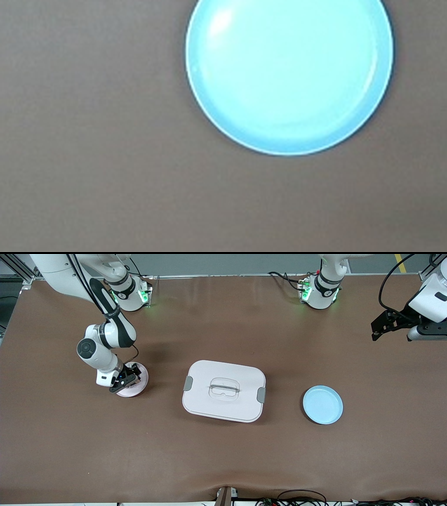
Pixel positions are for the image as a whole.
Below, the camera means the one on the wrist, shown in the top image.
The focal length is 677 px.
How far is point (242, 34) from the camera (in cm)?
61.2
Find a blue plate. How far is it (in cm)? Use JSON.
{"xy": [289, 53], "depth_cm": 61.2}
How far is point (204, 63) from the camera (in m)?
0.616
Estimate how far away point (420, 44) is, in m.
0.613
